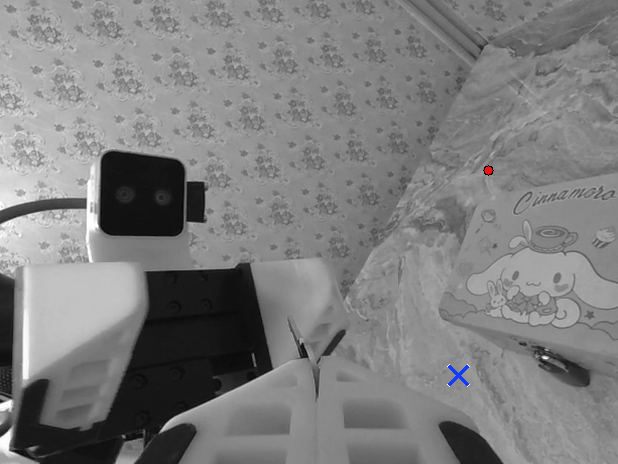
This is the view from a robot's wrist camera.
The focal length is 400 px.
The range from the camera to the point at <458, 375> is 40.1 cm.
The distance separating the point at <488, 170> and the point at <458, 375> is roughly 27.5 cm.
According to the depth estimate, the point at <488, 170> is 52.5 cm from the camera.
